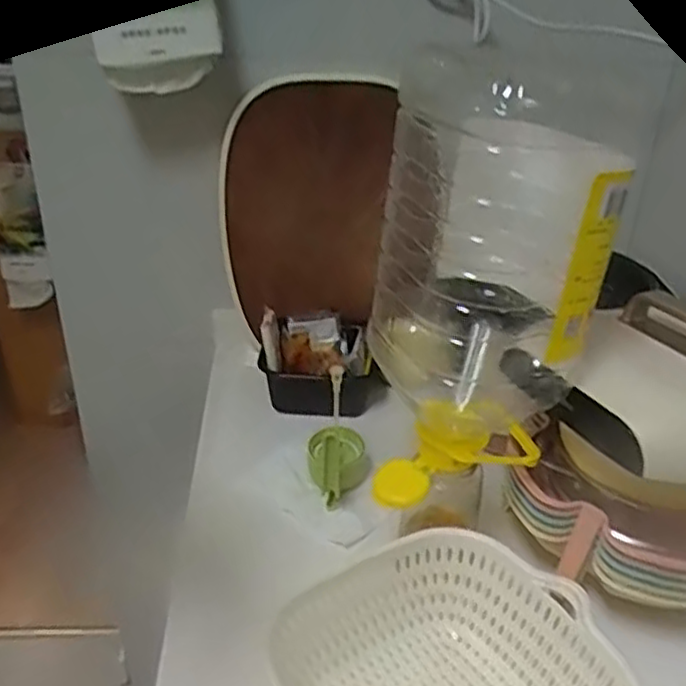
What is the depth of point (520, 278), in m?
0.50
